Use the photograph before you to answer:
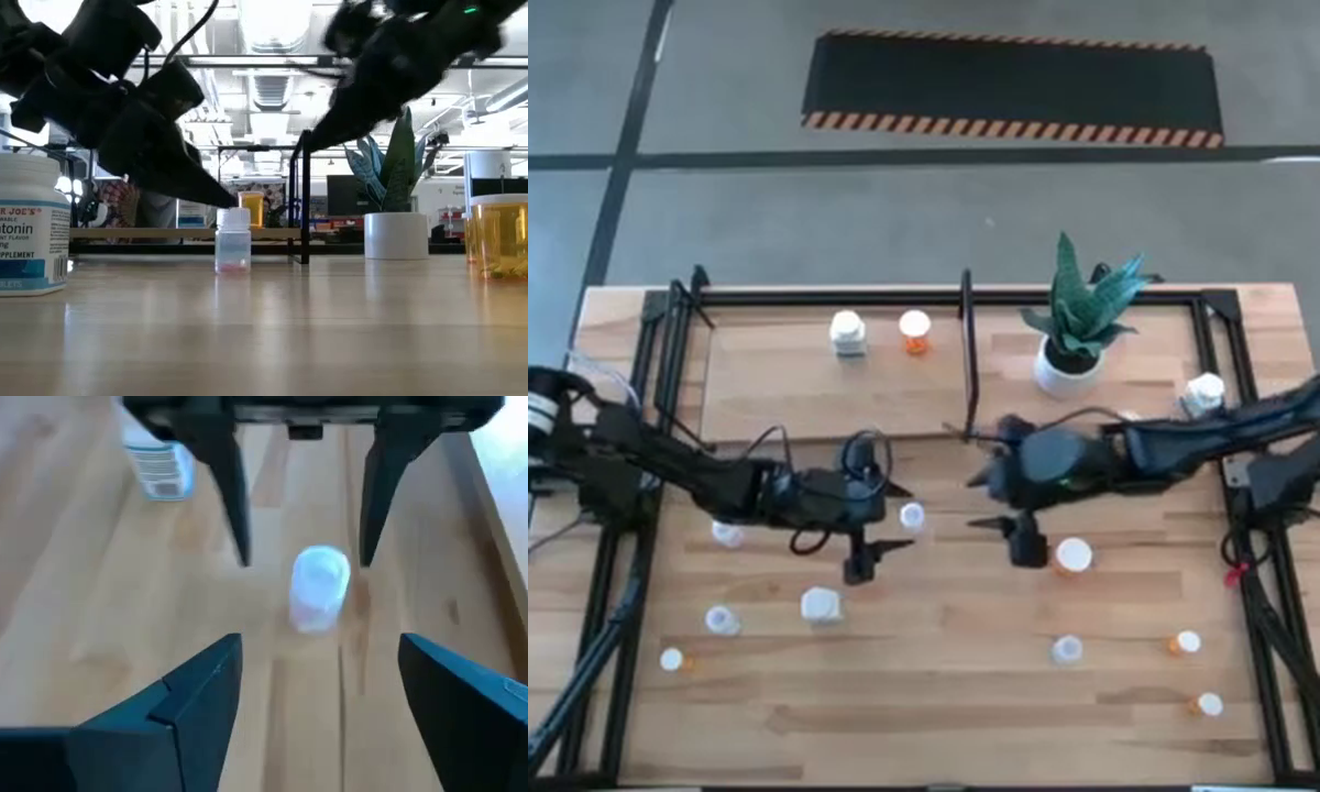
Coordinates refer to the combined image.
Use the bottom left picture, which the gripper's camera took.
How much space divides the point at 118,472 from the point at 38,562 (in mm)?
102

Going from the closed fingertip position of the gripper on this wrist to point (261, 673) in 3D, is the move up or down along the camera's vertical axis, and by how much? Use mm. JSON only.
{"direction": "down", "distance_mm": 31}

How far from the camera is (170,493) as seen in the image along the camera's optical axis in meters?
0.299

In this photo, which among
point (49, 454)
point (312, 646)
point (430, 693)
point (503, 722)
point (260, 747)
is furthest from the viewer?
point (49, 454)

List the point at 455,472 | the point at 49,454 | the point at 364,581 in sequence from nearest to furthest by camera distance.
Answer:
the point at 364,581, the point at 455,472, the point at 49,454

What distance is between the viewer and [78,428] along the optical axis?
0.358 metres

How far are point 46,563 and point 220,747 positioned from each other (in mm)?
250

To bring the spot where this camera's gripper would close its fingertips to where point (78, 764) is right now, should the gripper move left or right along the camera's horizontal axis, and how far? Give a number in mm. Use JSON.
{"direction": "left", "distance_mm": 40}

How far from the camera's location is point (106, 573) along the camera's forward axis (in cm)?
27.2

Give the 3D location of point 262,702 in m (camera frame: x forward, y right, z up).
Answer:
(0.217, -0.001, -0.065)

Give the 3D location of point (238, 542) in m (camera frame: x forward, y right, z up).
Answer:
(0.180, -0.012, 0.025)

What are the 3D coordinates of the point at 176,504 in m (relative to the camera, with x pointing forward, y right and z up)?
(0.305, -0.071, 0.074)

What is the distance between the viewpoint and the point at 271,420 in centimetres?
17.2

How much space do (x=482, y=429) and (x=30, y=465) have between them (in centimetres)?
38.4

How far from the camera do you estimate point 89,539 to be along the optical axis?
28.9 centimetres

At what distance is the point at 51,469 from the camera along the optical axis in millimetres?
330

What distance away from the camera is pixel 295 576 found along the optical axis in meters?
0.193

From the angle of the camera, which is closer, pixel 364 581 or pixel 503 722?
pixel 503 722

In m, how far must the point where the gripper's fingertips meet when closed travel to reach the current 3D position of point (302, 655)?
0.127

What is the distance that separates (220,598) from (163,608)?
0.129 feet

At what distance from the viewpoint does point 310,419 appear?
0.168 meters

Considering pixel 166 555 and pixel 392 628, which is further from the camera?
pixel 166 555

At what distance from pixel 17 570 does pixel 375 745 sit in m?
0.273

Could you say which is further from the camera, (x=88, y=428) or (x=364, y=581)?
(x=88, y=428)

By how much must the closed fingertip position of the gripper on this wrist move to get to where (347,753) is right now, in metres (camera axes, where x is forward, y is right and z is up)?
(0.089, 0.026, -0.070)

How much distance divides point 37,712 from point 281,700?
0.468 ft

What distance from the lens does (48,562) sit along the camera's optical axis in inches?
10.98
